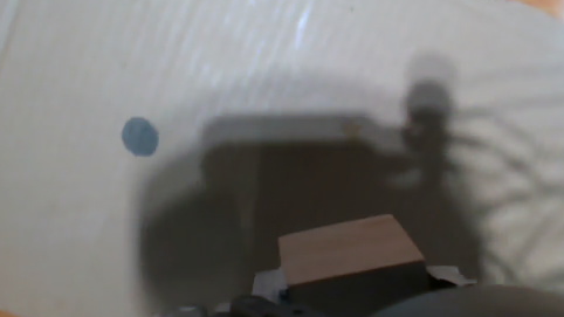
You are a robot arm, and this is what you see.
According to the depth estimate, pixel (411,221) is 32.5cm from the camera.
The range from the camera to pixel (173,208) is 31.2cm.
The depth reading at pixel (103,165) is 30.4cm.
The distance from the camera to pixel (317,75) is 30.5cm.
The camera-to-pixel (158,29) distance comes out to 29.3cm.
